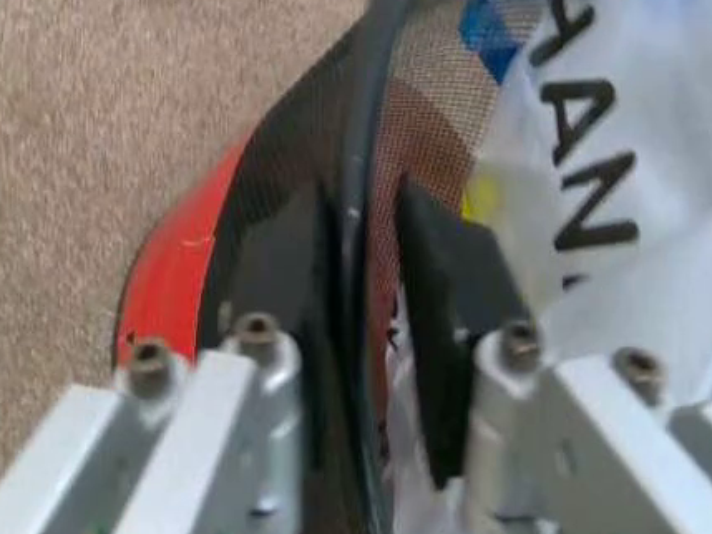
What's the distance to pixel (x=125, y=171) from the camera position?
Roughly 13.3 inches.
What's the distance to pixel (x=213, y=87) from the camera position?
Roughly 14.9 inches.
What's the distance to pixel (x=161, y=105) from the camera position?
Roughly 14.0 inches.
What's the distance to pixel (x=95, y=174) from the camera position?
Roughly 12.8 inches.
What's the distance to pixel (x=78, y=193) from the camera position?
Roughly 12.6 inches.
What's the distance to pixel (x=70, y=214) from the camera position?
Roughly 12.4 inches.
